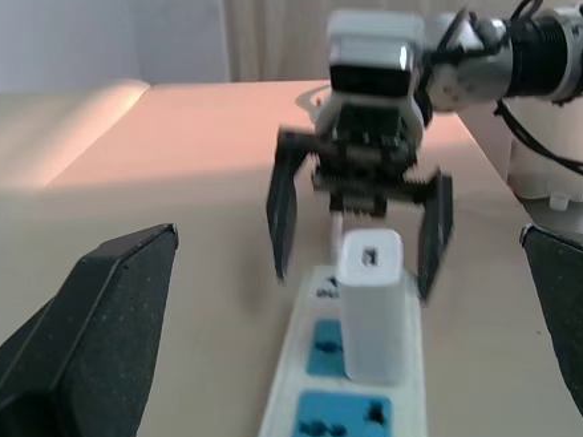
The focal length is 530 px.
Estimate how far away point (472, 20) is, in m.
0.356
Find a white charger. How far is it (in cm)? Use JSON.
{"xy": [371, 282], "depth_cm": 18.9}
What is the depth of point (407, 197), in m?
0.305
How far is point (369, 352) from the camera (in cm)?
20.1
